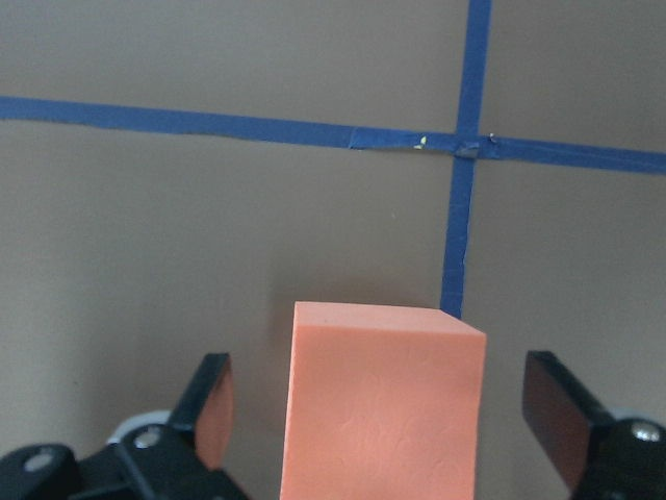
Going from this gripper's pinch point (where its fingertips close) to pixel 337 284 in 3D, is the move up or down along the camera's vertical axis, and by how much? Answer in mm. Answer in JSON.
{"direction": "up", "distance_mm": 23}

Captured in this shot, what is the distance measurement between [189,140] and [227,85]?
28mm

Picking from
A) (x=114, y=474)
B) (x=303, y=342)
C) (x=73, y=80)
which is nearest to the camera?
(x=114, y=474)

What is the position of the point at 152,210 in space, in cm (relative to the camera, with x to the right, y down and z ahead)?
(-7.9, -1.6, 20.5)

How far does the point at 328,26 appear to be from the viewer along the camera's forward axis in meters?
0.208

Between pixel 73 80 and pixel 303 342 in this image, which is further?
pixel 73 80

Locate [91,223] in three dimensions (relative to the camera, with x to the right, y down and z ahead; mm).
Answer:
(-105, -10, 203)

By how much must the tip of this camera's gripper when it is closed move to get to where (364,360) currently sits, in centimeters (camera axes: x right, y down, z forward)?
(-0.4, -0.4, -0.9)

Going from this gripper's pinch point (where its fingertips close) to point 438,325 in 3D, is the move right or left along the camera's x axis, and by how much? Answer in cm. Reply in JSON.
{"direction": "right", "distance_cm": 2.2}

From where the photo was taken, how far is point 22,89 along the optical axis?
20.0 centimetres

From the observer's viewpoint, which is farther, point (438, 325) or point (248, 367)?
point (248, 367)

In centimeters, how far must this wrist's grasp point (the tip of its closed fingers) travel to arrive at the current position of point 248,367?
7.2

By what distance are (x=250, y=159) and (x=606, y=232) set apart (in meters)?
0.160

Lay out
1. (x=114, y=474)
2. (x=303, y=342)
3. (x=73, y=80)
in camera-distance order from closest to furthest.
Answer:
(x=114, y=474), (x=303, y=342), (x=73, y=80)

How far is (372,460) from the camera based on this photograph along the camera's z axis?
0.151m

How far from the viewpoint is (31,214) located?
0.201m

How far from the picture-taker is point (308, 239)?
0.209 metres

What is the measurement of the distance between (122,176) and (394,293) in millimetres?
125

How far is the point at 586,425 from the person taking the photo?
0.352ft

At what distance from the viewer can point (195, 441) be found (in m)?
0.110

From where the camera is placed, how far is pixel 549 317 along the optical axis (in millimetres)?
216

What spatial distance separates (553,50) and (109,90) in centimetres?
19.1

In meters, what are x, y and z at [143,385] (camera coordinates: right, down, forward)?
(-0.084, 0.058, 0.206)

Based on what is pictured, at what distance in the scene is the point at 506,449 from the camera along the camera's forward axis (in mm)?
216

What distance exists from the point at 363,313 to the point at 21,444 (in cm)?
15.5

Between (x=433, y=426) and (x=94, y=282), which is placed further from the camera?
(x=94, y=282)

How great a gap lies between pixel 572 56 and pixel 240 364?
0.649 ft
